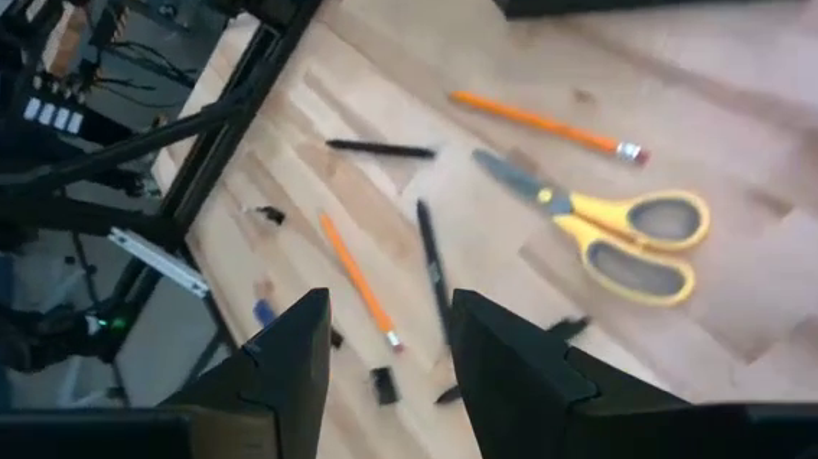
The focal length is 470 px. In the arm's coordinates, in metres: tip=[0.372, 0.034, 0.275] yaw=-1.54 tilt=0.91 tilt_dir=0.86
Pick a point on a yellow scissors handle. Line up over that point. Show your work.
Yellow scissors handle: pixel (652, 279)
Where the gripper would land: (662, 321)
Offset right in the image ≈ -0.002 m
Offset up in the image ≈ 0.028 m
Image right, in the arm's axes = (cos(yaw), sin(yaw)) = (cos(-1.54), sin(-1.54)) = (0.031, -1.000)
Image up, in the arm's axes = (-sin(yaw), cos(yaw)) = (1.000, 0.031)
Move = offset right · image right + offset up · image up = -0.002 · (0.031, -1.000) + 0.028 · (1.000, 0.031) = (0.028, 0.003) m
New position = tip + move = (0.372, 0.034) + (0.028, 0.003) = (0.400, 0.037) m
Distance to move = √(0.028² + 0.003²) = 0.028 m
Already lined up (within 0.02 m)? 0.028 ≥ 0.02, so no
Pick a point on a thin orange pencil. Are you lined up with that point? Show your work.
Thin orange pencil: pixel (383, 321)
Where the gripper would land: (662, 321)
Offset right in the image ≈ -0.229 m
Offset up in the image ≈ 0.003 m
Image right, in the arm's axes = (cos(yaw), sin(yaw)) = (cos(-1.54), sin(-1.54)) = (0.031, -1.000)
Image up, in the arm's axes = (-sin(yaw), cos(yaw)) = (1.000, 0.031)
Move = offset right · image right + offset up · image up = -0.229 · (0.031, -1.000) + 0.003 · (1.000, 0.031) = (-0.004, 0.229) m
New position = tip + move = (0.372, 0.034) + (-0.004, 0.229) = (0.368, 0.263) m
Distance to move = √((-0.004)² + 0.229²) = 0.229 m
Lined up (within 0.02 m)? 0.229 ≥ 0.02, so no
